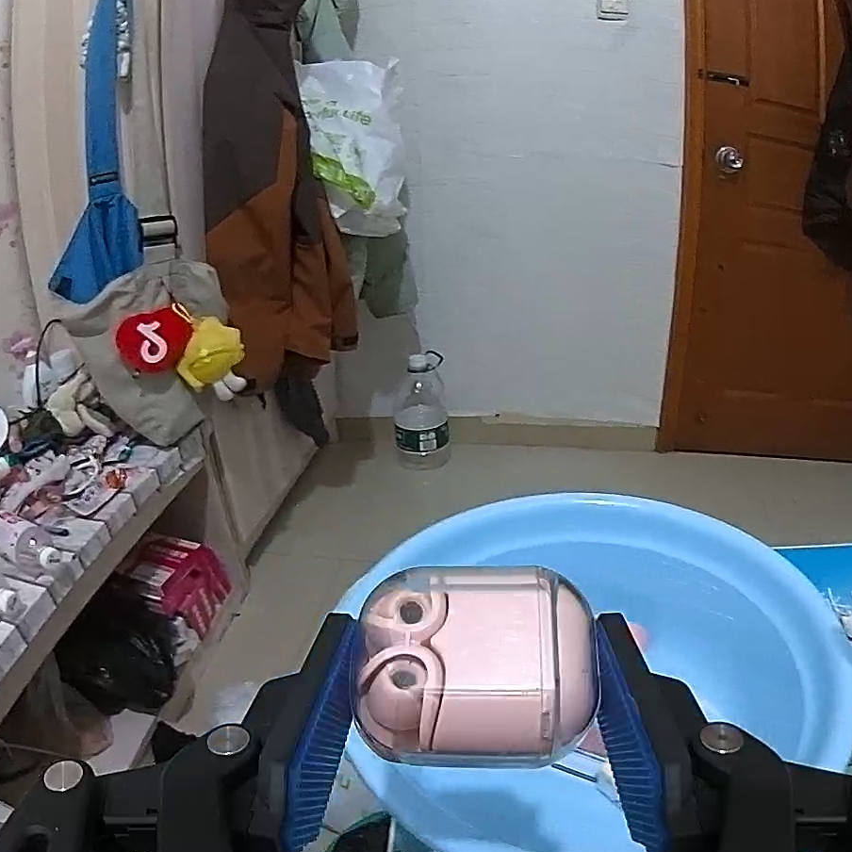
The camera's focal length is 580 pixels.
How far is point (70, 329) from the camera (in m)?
0.79
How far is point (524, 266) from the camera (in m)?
1.55
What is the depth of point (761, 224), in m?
1.38
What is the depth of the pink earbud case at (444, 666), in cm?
10.8
